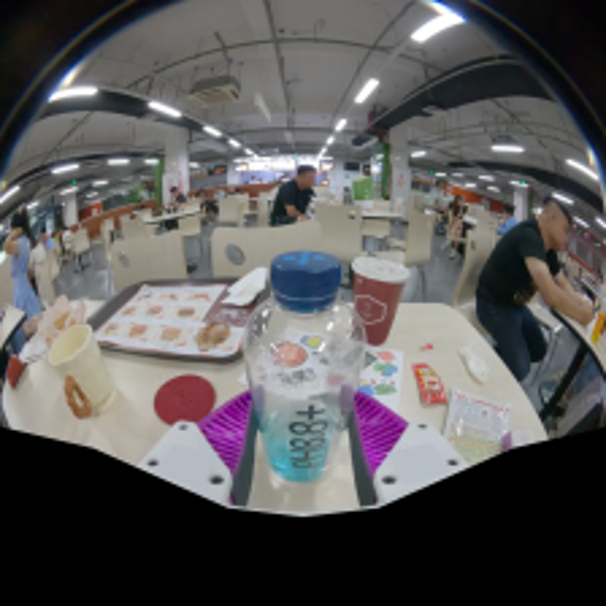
0.034 m wide hole, the dark red paper cup pass or not
no
how far is the cream table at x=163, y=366 from the dark red paper cup at x=380, y=293 in real life
Reply in plain English.
Around 0.346 m.
Which lies at a shorter distance from the camera: the round red lid or the cream table? Reply in plain English.
Closer: the round red lid
